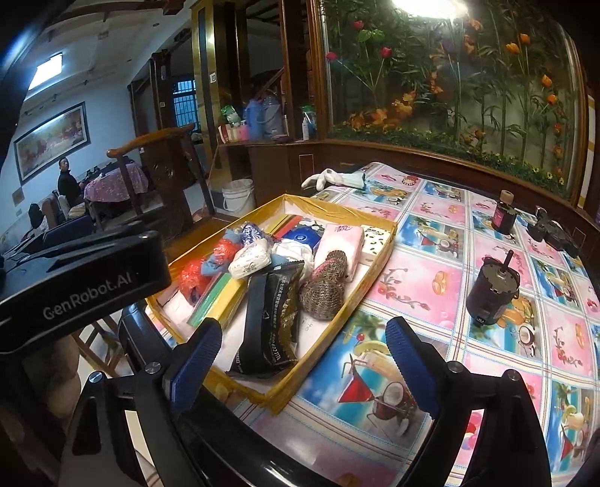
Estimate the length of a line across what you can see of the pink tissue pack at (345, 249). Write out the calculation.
True size ≈ 5.7 cm
Opposite edges: (319, 241), (360, 255)
Size in pixels = √((360 − 319)² + (255 − 241)²) = 43 px
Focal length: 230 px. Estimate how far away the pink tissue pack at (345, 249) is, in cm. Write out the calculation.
Depth = focal length × true size / size in pixels = 230 × 5.7 / 43 = 30.5 cm
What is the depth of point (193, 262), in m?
0.299
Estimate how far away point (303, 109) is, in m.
1.488
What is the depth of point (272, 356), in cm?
18.5
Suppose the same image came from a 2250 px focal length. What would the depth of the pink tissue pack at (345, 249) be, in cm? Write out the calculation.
Depth = focal length × true size / size in pixels = 2250 × 5.7 / 43 = 298.3 cm
